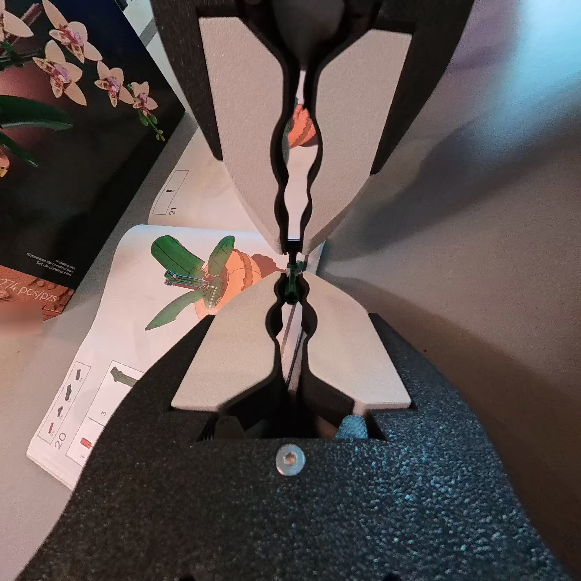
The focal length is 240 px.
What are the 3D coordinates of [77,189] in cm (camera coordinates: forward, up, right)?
(21.4, 8.9, -18.7)

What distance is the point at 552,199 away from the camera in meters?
0.137

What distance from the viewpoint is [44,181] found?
19.3 cm

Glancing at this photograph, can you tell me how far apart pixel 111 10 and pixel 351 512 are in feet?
1.181

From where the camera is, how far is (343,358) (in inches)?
3.01

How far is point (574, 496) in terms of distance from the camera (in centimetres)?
9.5

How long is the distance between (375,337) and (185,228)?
189mm

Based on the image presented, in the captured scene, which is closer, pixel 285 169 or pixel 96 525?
pixel 96 525

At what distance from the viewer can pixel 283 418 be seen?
0.445 ft

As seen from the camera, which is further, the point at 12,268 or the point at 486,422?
the point at 12,268

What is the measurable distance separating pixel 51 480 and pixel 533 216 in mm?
342

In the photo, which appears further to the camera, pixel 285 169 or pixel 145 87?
pixel 145 87

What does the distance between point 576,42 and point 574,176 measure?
118mm

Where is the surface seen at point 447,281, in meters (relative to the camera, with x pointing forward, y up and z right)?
(0.137, 0.005, 0.088)

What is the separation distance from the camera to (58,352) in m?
0.206

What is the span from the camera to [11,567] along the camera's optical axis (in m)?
0.149

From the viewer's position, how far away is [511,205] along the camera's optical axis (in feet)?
0.467
